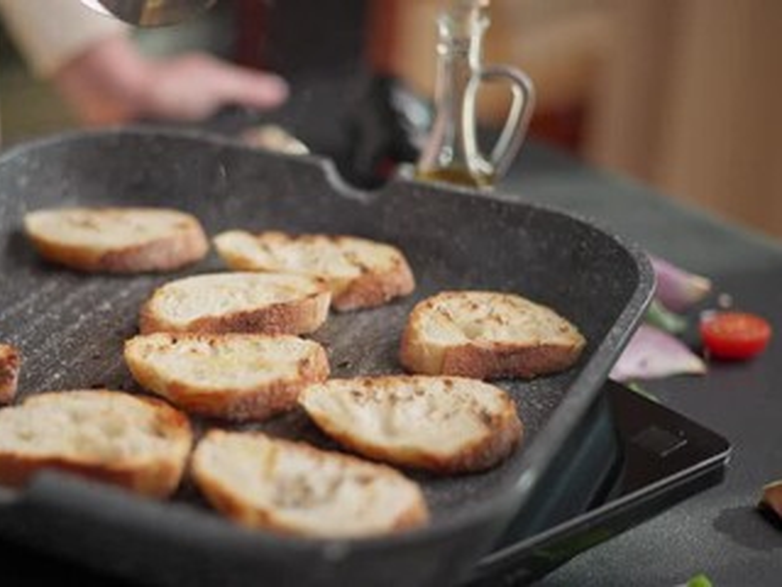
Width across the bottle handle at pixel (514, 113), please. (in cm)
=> 3.1 cm.
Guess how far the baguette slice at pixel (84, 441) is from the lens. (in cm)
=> 78.9 cm.
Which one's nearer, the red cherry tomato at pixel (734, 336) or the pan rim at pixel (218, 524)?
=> The pan rim.
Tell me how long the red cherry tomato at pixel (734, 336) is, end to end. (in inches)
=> 1.1 in.
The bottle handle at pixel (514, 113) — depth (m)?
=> 1.087 m.
